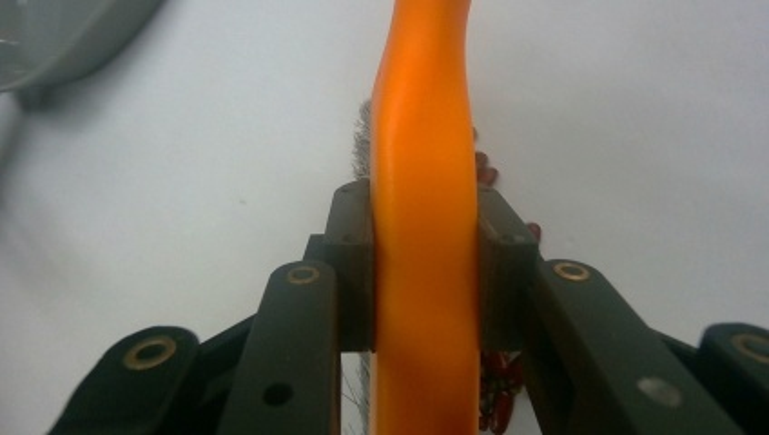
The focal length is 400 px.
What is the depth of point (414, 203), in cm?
7.0
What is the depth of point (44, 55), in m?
0.272
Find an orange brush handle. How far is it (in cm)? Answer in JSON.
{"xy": [423, 164], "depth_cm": 7.1}
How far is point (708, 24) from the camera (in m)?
0.135
